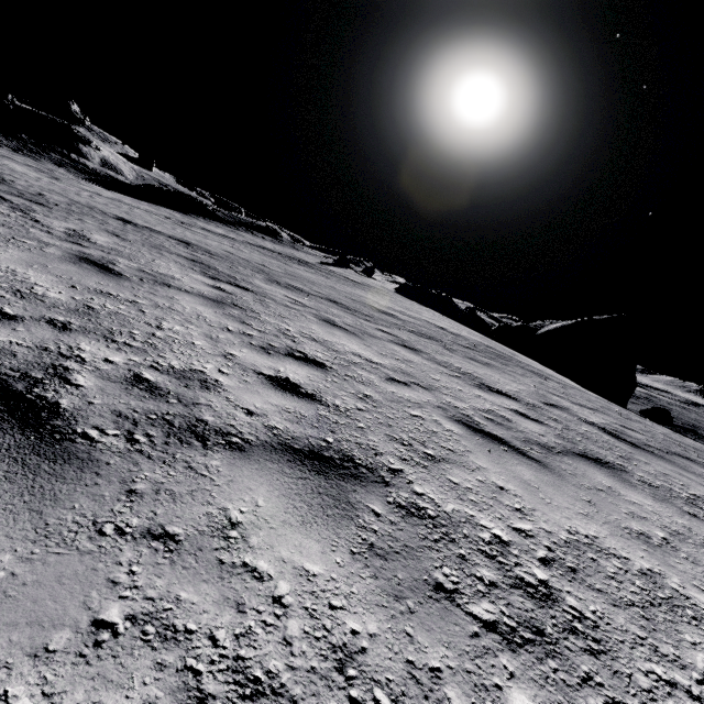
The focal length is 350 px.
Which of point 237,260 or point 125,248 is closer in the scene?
point 125,248

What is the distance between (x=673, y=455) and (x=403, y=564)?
7.66 metres

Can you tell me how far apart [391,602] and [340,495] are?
0.65 metres

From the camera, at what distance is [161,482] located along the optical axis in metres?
1.67

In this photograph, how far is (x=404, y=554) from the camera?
70.4 inches

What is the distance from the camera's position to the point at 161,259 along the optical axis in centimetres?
747

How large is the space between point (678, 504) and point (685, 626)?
276 cm

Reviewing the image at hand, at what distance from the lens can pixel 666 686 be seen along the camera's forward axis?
5.21 ft

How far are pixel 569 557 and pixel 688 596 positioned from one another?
2.89 ft

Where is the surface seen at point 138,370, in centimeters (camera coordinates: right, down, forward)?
(-159, 13, 261)

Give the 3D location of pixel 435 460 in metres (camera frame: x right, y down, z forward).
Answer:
(0.70, 0.91, 2.96)

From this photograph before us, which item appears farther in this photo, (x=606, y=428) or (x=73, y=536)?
(x=606, y=428)

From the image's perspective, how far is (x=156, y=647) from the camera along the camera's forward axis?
1059 mm

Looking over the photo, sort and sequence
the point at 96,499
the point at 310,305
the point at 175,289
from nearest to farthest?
the point at 96,499 < the point at 175,289 < the point at 310,305

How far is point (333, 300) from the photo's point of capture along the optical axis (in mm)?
11461

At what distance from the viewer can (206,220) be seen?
34.5 meters

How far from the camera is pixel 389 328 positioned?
32.3 feet

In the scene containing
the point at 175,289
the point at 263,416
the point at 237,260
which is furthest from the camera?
the point at 237,260

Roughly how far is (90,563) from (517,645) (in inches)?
68.1

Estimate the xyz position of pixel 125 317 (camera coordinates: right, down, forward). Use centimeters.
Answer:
(-227, -35, 354)

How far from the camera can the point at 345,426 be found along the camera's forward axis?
9.74 ft

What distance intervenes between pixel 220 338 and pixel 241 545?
2842 millimetres

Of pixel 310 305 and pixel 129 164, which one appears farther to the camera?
pixel 129 164
